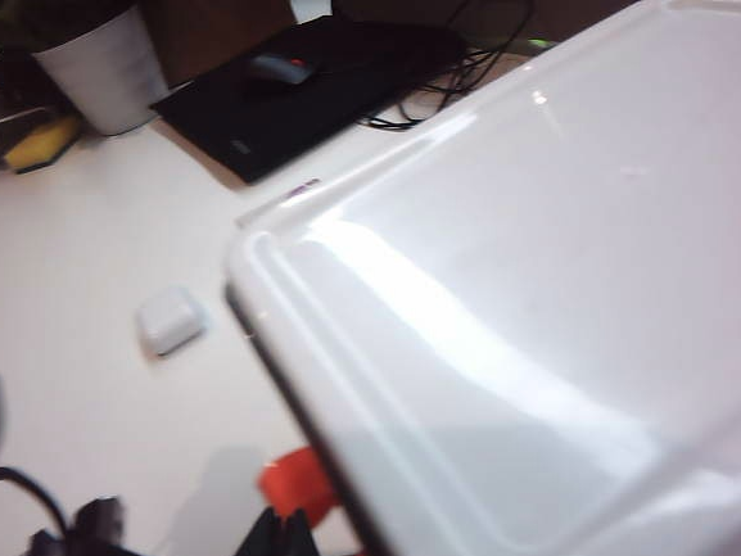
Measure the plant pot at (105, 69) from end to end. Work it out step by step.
Actual size: about 13.6 cm
Edge pixels: (69, 97), (156, 56)
Size in the image = sqrt((156 - 69)^2 + (97 - 56)^2) = 96 px
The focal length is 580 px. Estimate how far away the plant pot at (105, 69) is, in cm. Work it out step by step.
Distance from the camera = focal length * actual size / size in the image = 580 * 13.6 / 96 = 82.2 cm
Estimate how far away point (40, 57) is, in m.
0.793
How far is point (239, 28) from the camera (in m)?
0.905
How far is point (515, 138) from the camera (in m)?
0.149
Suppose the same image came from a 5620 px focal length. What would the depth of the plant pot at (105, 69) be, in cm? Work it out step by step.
Distance from the camera = focal length * actual size / size in the image = 5620 * 13.6 / 96 = 796.2 cm
